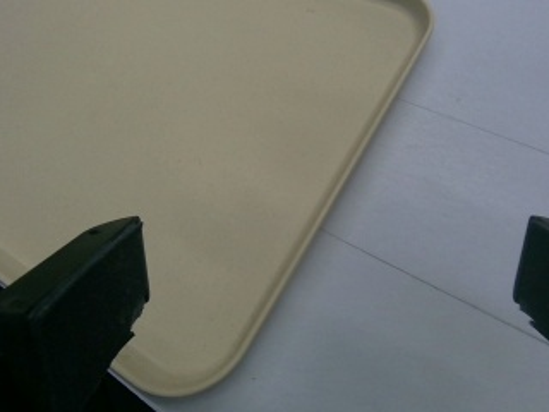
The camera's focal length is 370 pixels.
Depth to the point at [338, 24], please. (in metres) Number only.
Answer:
0.245
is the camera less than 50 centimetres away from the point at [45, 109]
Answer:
yes
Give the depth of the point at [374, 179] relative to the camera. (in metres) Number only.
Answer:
0.202
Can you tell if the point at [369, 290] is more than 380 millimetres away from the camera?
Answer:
no
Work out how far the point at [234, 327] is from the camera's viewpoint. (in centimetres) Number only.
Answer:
18.1
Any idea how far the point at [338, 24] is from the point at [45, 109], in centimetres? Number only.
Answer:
20.5
